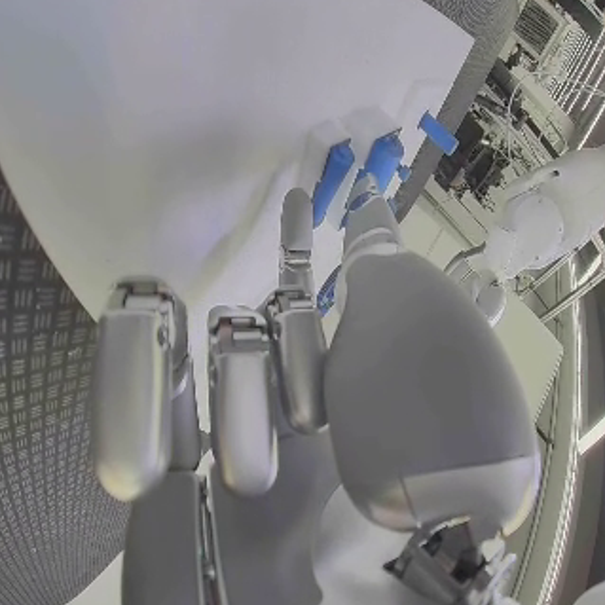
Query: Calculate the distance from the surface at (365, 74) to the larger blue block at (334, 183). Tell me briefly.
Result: Close to 5 centimeters.
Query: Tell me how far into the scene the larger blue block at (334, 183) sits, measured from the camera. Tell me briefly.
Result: Somewhere near 12 centimeters.
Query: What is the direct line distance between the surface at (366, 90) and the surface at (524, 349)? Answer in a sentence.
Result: They're about 146 centimeters apart.
